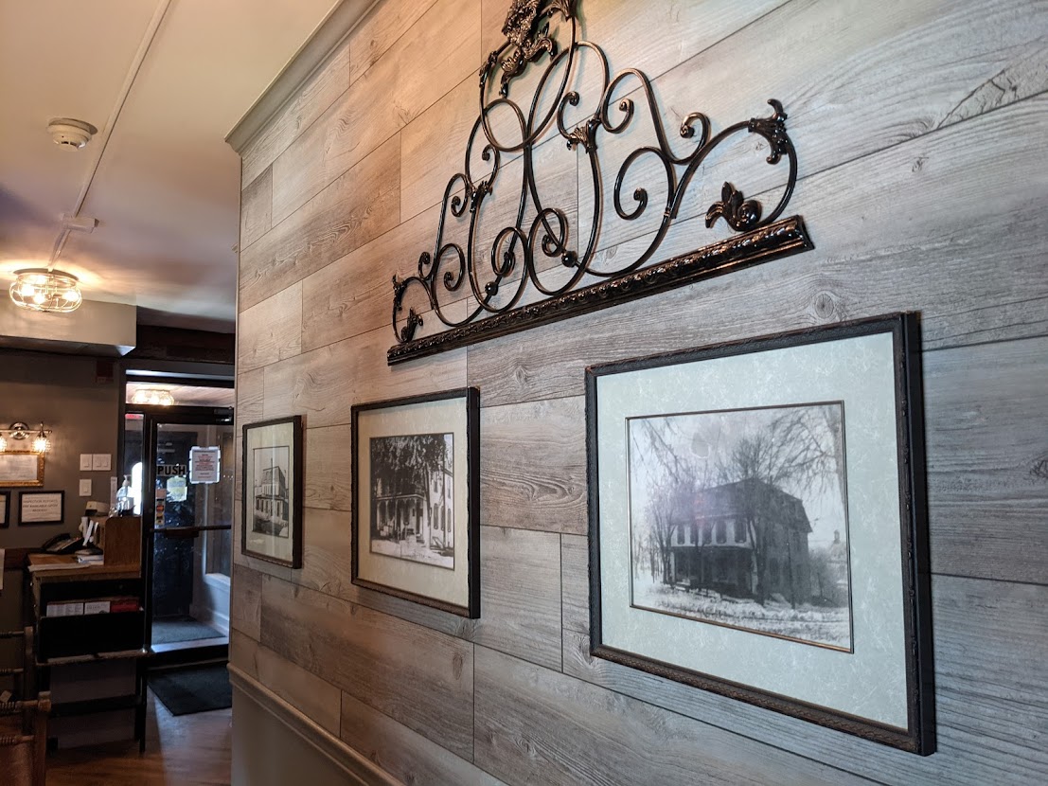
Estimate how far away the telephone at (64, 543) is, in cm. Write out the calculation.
Edges: (40, 548), (82, 542)
True span parallel to the image plane ≈ 29.5 cm
Apparent span = sqrt((82 - 40)^2 + (548 - 542)^2) = 42 px
Focal length ≈ 780 px
Depth = focal length * true span / apparent span = 780 * 29.5 / 42 = 547.9 cm
